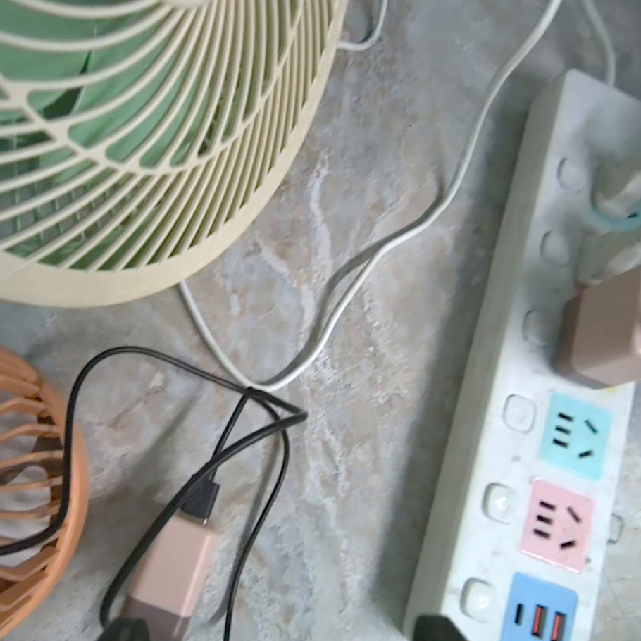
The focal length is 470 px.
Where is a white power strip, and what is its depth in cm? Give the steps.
Position in the image: (516, 535)
Edge pixels: (466, 367), (631, 401)
Size in pixels = sqrt((631 - 466)**2 + (401 - 367)**2) = 168 px
Actual size ~ 8.1 cm
Depth = focal length * actual size / size in pixels = 470 * 8.1 / 168 = 22.7 cm
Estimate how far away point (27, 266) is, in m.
0.146
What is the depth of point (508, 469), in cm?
21.9
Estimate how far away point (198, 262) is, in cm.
20.7
